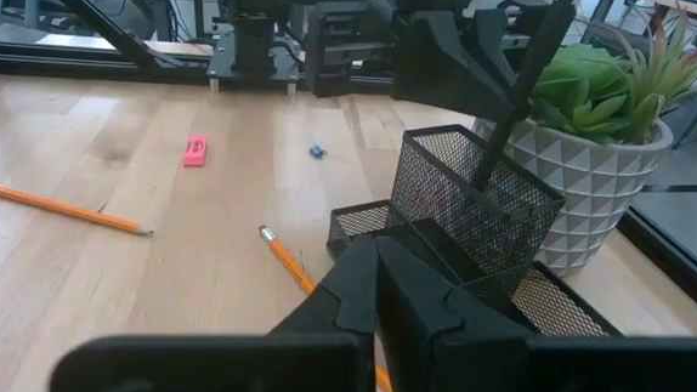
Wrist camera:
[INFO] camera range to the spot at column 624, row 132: 0.27 m
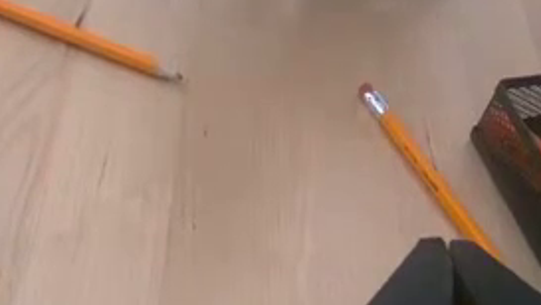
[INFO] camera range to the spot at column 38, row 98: 0.29 m
